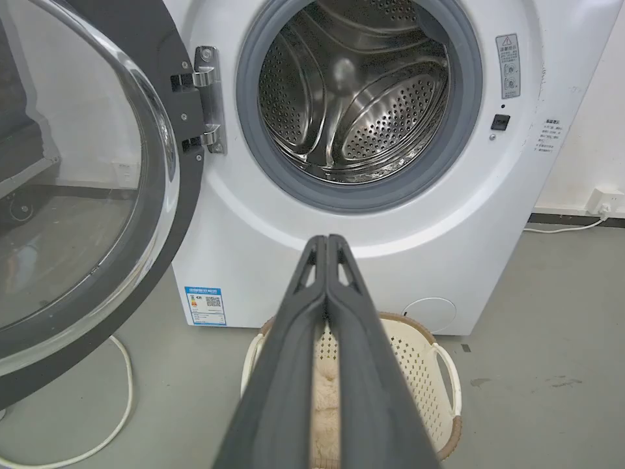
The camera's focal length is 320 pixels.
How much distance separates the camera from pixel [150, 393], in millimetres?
591 millimetres
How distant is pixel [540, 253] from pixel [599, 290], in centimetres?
18.7 centimetres
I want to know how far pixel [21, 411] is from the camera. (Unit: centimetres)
55.9 centimetres
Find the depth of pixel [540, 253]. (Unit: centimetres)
96.9 centimetres
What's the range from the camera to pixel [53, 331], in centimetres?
28.1 centimetres
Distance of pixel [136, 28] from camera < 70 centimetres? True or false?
true
